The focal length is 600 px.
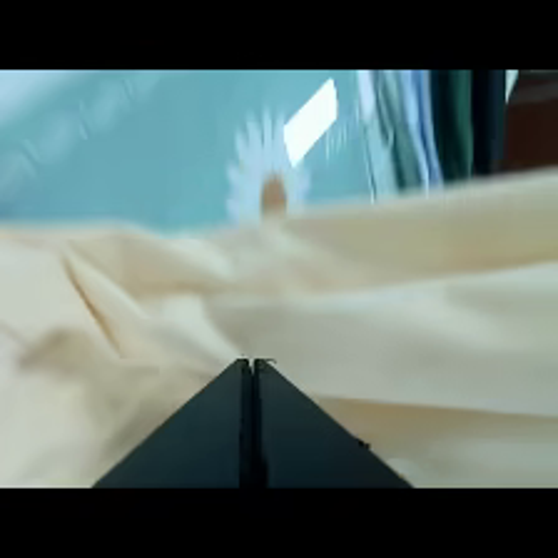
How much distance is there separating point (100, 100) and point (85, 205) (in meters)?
0.05

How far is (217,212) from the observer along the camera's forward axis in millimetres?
374

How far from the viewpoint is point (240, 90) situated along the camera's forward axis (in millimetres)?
382

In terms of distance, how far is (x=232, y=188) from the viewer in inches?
15.16

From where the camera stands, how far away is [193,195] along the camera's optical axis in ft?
1.15

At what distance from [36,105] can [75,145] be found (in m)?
0.03

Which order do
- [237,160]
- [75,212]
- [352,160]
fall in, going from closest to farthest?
[75,212] < [237,160] < [352,160]

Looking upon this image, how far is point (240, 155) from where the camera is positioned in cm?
38.9

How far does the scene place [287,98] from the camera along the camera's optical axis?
43.3 centimetres

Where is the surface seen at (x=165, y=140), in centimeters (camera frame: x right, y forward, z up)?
(-5.1, 32.6, 8.1)

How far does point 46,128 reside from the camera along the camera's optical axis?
26.0 centimetres

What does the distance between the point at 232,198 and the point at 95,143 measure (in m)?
0.12

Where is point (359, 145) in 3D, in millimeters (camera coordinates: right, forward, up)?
(92, 554, 132)

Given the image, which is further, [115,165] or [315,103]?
[315,103]

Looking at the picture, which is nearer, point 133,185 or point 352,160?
point 133,185

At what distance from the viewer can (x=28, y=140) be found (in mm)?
253

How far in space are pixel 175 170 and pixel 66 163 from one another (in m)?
0.08

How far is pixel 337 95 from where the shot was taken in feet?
1.66

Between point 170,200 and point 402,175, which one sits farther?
point 402,175

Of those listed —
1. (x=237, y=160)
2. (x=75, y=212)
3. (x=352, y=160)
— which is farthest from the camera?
(x=352, y=160)

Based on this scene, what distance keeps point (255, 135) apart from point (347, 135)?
153 millimetres

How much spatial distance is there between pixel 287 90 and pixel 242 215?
10.5cm

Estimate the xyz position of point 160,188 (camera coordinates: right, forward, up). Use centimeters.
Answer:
(-5.4, 32.7, 5.5)
